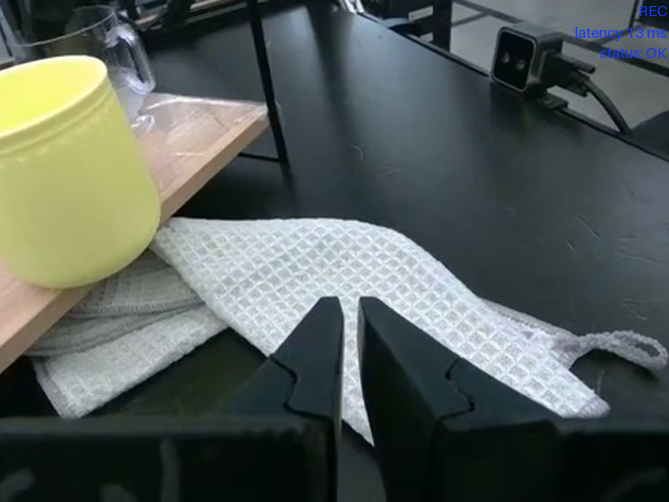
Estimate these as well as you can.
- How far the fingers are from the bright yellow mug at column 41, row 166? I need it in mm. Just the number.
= 162
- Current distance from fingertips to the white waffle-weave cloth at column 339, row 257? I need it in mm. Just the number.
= 159
